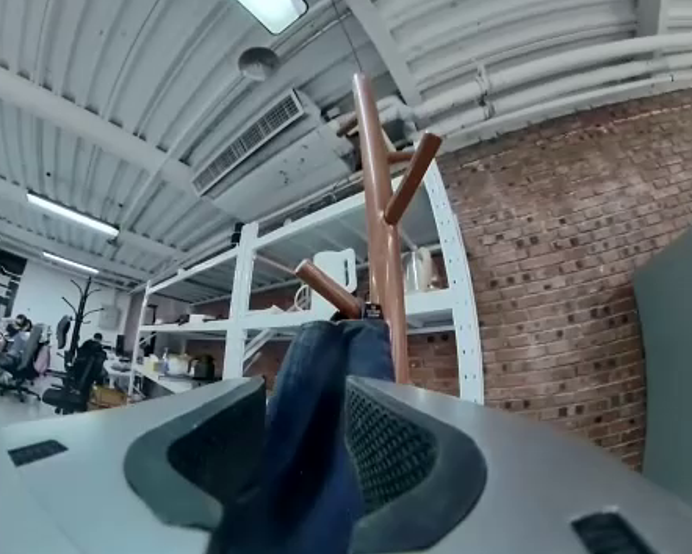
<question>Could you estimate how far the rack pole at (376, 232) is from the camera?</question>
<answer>24.5 cm</answer>
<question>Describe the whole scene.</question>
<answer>A gripper is holding dark blue fabric that hangs from a peg on a brown coat stand. Behind it are white shelves against a brick wall, under a white corrugated ceiling with pipes and lights. On the left, the room opens into a workspace with office chairs and another coat stand.</answer>
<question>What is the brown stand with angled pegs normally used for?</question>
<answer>Hanging coats and clothes</answer>
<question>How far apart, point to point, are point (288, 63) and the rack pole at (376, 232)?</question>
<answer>153.6 cm</answer>
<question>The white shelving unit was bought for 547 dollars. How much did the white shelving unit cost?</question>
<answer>547 dollars</answer>
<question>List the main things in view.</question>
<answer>In view are a brown coat stand, dark blue fabric, gripper fingers, white shelves, a brick wall, ceiling lights, pipes, an air conditioning unit and office chairs.</answer>
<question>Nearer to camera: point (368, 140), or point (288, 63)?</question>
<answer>Point (368, 140)</answer>
